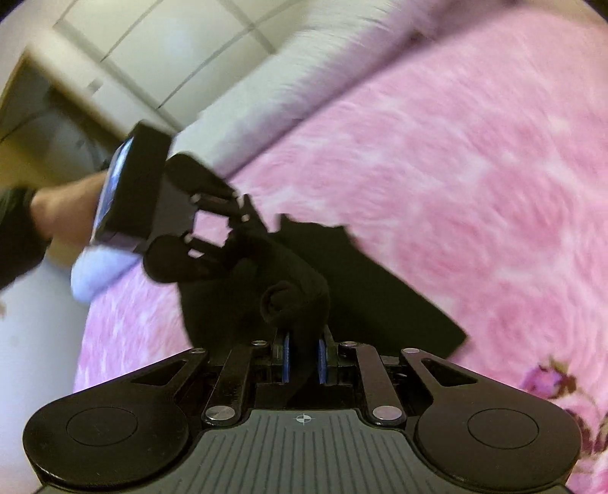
1. Depth comparison between the surface at (513, 330) and the surface at (316, 108): which is farther?
surface at (316, 108)
2. Distance from camera: which is greater, the surface at (452, 371) or the surface at (114, 268)?
surface at (114, 268)
3. Please give distance of the surface at (513, 330) from the surface at (413, 249). Report lengths in inches. Just the number.
5.3
4. Range to the surface at (413, 249) in inches? Just the number.
10.7
5. Compute the depth of the surface at (179, 458) in camera coordinates. Report lengths in inches. Just the number.
1.6
6. distance from camera to the surface at (384, 370) in inches? Just the number.
3.0
7. Say how far the surface at (452, 371) is from the surface at (384, 370). Report lengths in inches. Just the number.
0.9
